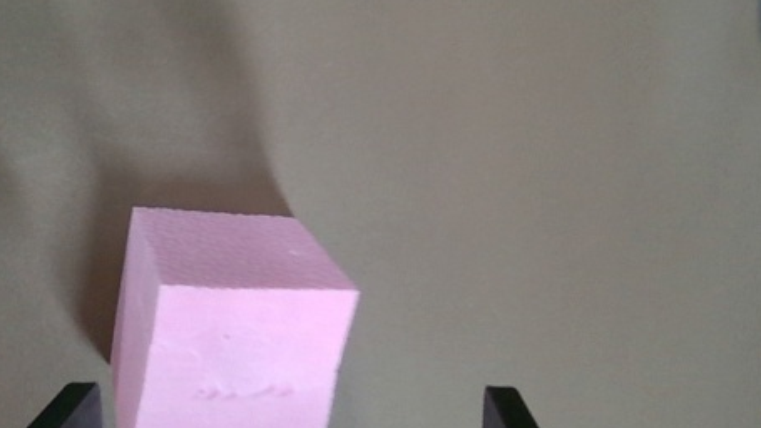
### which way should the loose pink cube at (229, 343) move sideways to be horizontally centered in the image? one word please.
Right.

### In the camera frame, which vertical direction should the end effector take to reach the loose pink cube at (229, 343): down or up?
Up.

